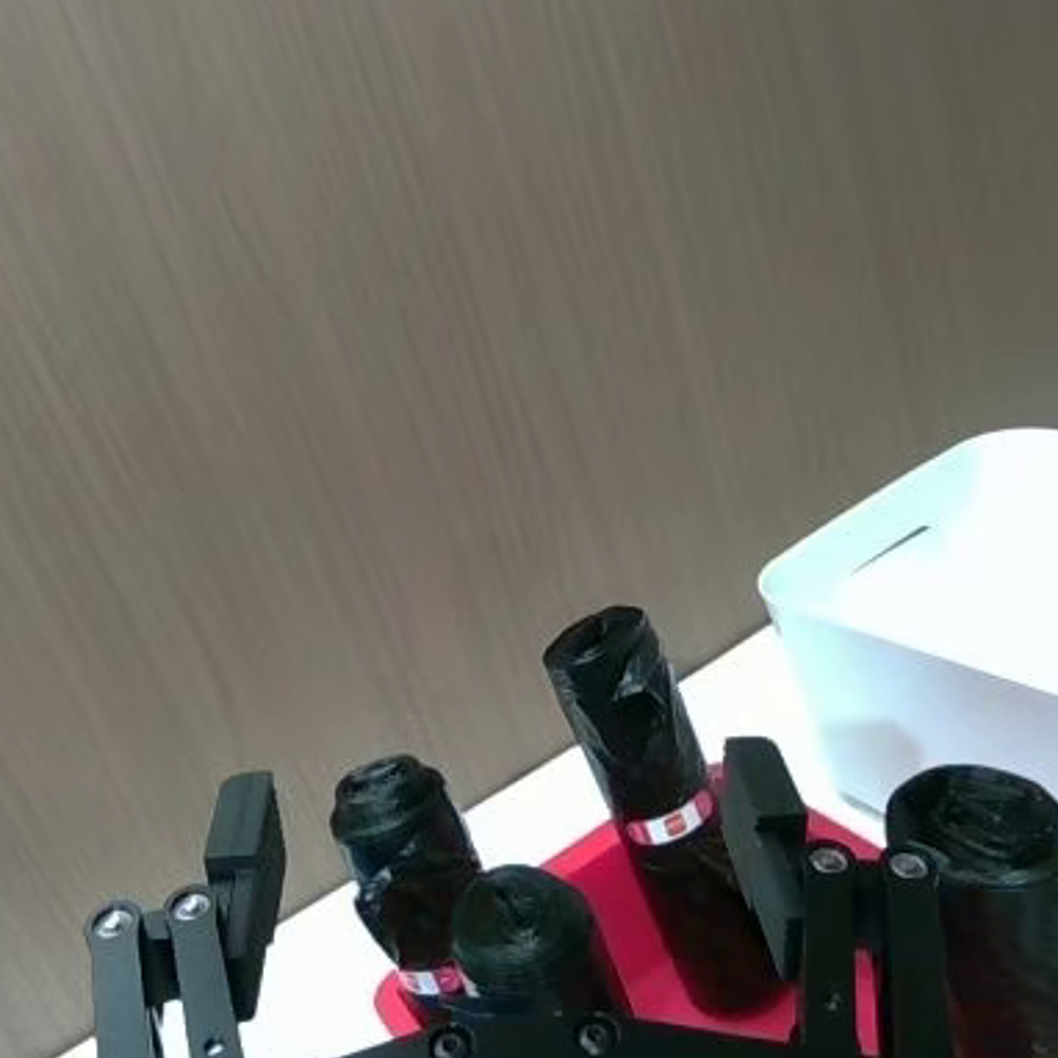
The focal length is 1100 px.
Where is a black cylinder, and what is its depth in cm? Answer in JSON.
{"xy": [607, 668], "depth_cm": 39.1}
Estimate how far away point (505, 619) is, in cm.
60.5
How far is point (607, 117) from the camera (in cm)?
59.0
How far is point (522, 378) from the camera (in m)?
0.590
